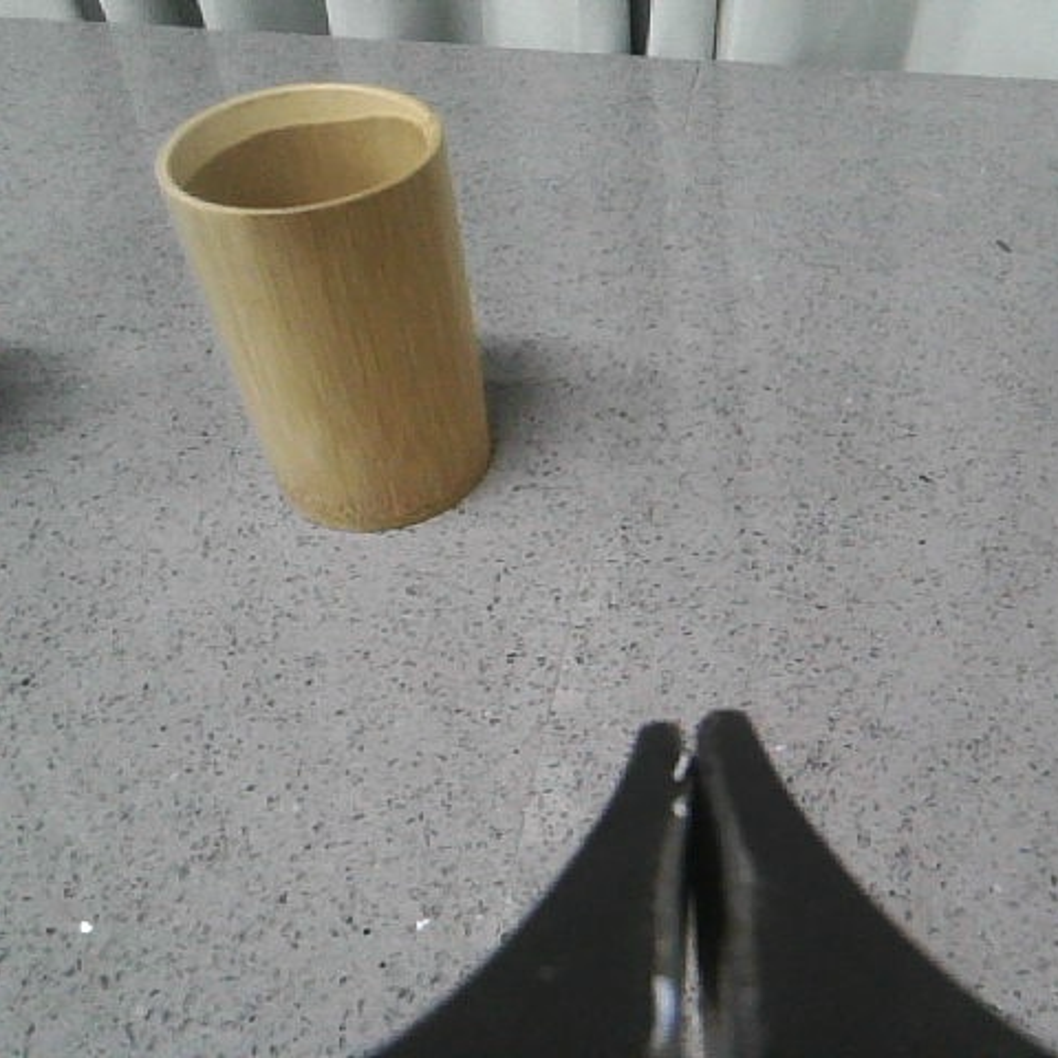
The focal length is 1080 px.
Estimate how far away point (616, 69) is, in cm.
65.5
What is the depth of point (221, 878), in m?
0.296
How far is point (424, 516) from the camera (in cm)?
38.7
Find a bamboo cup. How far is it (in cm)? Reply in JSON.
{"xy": [349, 170], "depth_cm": 36.0}
